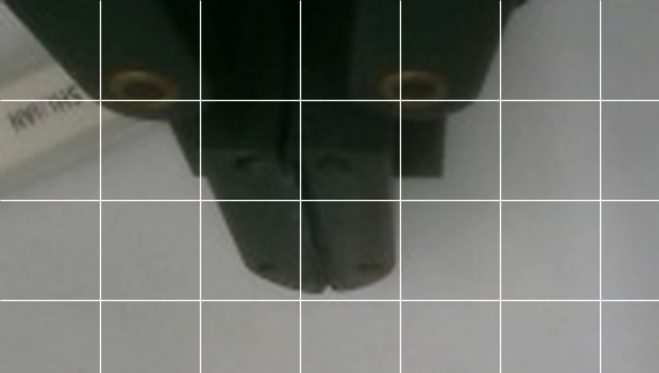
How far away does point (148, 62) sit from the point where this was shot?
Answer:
6.7 centimeters
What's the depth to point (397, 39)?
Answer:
6.3 centimeters
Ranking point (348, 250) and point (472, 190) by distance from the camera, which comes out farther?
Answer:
Point (472, 190)
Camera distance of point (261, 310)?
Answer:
12.3 centimeters
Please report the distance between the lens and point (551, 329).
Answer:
11.4 centimeters
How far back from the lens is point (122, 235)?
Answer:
12.4 centimeters
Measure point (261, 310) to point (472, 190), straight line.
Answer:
3.6 centimeters
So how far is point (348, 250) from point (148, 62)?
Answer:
3.2 centimeters
